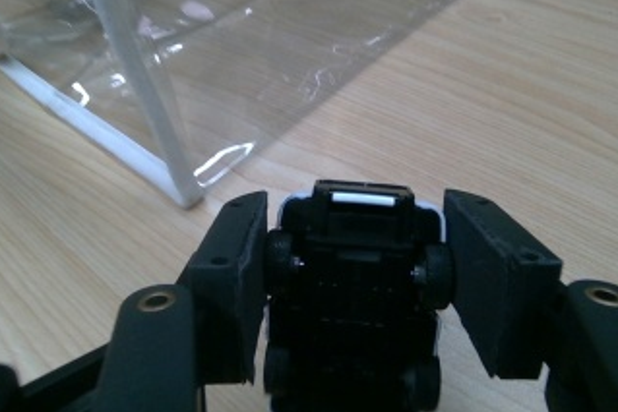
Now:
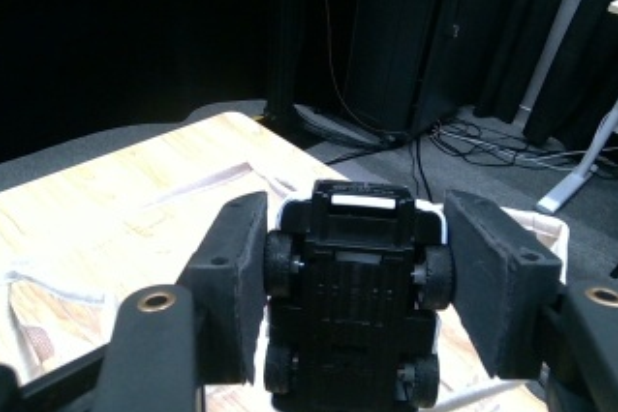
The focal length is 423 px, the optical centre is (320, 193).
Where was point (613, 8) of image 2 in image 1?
out of view
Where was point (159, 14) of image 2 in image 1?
out of view
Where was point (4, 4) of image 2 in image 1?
out of view
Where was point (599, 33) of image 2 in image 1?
out of view
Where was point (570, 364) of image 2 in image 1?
on the gripper
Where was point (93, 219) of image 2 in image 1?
out of view
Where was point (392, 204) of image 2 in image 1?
moved
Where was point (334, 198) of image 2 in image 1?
moved
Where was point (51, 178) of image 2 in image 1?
out of view
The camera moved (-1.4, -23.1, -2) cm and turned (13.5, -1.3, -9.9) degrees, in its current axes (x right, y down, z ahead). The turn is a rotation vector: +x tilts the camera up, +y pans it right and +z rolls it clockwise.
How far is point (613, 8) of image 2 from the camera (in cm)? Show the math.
In image 1: out of view, so can't triangulate
Depth by eye ≈ 114.4 cm
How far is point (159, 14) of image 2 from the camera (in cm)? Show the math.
In image 1: out of view, so can't triangulate
Depth by eye ≈ 144.0 cm
